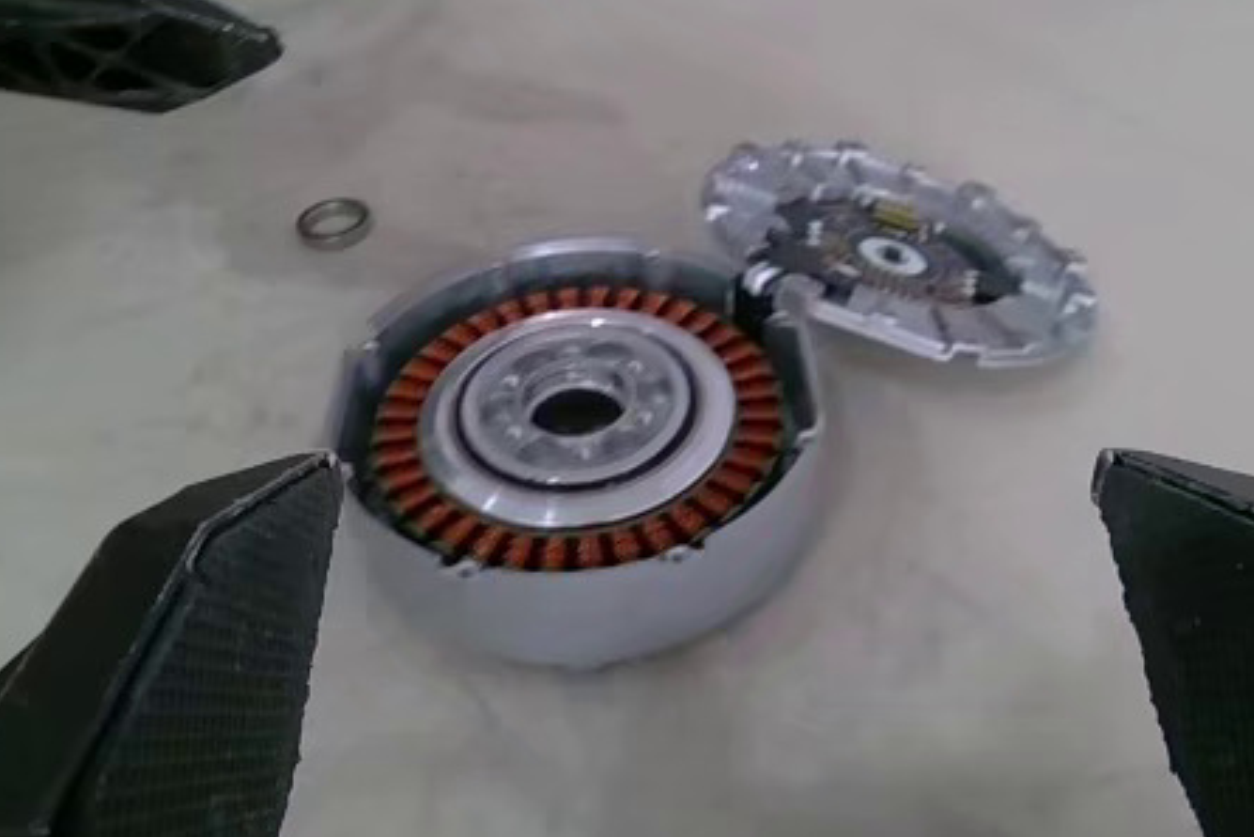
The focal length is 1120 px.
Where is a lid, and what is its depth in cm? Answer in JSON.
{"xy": [922, 263], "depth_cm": 25.2}
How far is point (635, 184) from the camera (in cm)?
30.1
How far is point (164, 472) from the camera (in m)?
0.23
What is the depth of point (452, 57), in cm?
35.5
